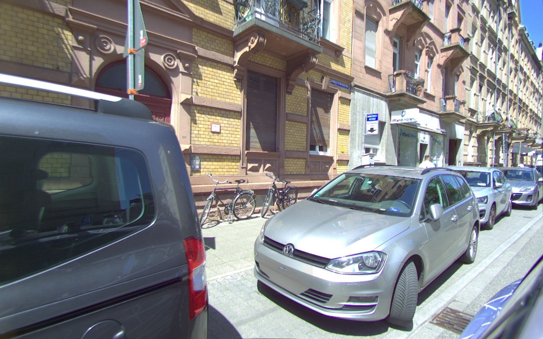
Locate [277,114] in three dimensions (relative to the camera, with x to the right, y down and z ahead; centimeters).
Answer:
(28, -141, 790)

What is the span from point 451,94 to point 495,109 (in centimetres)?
833

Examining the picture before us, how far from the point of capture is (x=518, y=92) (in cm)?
3002

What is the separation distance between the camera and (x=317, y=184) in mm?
4063

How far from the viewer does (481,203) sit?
6236 millimetres

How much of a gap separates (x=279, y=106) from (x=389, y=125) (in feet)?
21.0

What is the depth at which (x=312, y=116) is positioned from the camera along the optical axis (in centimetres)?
921

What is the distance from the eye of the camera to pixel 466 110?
62.1ft

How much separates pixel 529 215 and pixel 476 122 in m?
14.4

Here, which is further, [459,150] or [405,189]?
[459,150]

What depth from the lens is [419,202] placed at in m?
4.42

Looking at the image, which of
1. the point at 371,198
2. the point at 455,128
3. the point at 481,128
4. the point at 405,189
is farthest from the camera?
the point at 481,128

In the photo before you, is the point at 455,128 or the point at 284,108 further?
the point at 455,128

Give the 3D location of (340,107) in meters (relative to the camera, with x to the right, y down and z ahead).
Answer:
(2.53, -1.99, 9.84)

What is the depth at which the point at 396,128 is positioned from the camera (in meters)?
12.4

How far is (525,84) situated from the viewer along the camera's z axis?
33.0 meters

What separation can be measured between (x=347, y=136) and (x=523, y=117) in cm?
3550

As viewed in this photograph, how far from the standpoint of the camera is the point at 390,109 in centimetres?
1174

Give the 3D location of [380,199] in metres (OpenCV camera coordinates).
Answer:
(1.98, 0.56, 4.95)

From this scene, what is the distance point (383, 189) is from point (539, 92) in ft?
169

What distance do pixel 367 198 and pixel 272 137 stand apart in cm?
400

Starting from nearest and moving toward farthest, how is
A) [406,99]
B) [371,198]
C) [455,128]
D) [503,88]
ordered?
[371,198] → [406,99] → [455,128] → [503,88]

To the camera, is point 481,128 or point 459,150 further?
point 481,128
